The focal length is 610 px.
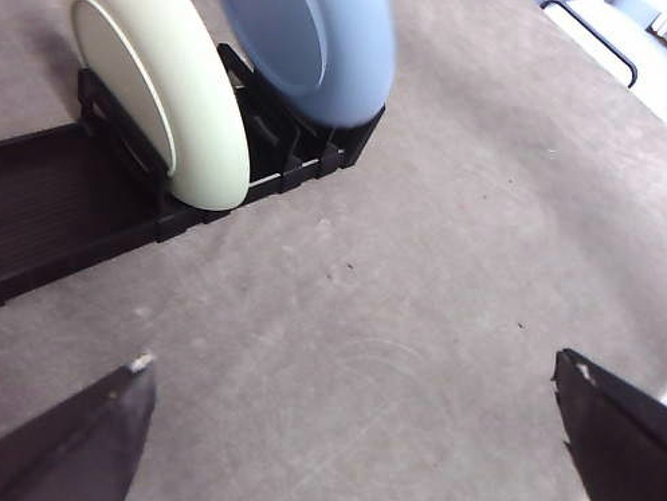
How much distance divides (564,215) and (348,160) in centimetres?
25.9

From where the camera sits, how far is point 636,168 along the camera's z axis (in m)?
0.771

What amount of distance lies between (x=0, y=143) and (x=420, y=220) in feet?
1.148

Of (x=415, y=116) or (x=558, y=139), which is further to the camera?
(x=558, y=139)

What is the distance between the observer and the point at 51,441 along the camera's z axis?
9.2 cm

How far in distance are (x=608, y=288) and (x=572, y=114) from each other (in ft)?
0.924

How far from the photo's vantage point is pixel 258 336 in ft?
1.461

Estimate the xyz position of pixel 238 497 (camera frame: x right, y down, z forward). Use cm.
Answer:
(-5.7, 15.0, 38.0)

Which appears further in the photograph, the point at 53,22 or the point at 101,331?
the point at 53,22

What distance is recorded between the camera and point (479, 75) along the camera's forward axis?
765 mm

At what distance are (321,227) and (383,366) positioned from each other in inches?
5.22

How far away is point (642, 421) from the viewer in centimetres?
9.0

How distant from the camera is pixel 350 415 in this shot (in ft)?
1.424

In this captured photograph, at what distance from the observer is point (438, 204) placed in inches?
23.52

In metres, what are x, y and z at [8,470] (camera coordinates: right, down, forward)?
(-0.043, 0.029, 0.085)

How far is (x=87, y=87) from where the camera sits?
0.441 m

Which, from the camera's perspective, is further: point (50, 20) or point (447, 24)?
point (447, 24)

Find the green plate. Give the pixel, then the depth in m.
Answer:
(157,62), 0.327 m
